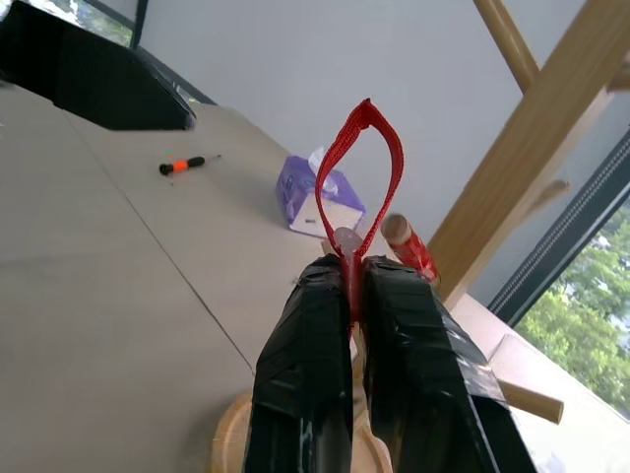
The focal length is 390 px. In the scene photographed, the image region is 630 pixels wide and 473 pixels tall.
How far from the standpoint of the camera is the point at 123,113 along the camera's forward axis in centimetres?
13.6

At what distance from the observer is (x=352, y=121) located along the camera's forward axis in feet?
0.38

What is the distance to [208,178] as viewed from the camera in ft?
1.79

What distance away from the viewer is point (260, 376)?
0.204 ft

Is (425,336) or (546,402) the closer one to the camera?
(425,336)

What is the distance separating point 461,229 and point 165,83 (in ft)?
0.41

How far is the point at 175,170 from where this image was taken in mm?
515

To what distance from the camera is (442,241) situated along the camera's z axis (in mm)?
161

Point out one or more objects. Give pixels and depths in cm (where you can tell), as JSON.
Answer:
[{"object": "black-and-orange screwdriver", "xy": [181, 167], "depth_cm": 52.2}, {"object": "branch peg", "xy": [404, 241]}]

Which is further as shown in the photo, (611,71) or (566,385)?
(566,385)

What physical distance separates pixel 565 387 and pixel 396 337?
0.64 metres

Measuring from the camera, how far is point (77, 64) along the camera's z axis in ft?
0.43

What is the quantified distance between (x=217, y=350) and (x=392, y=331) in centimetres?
26.8

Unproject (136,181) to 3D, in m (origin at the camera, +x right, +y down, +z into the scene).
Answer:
(-0.204, -0.064, 0.456)

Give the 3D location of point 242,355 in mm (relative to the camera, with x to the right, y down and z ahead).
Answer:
(-54, 96, 314)

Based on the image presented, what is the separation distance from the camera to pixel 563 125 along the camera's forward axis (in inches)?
5.41

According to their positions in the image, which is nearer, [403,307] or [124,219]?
[403,307]
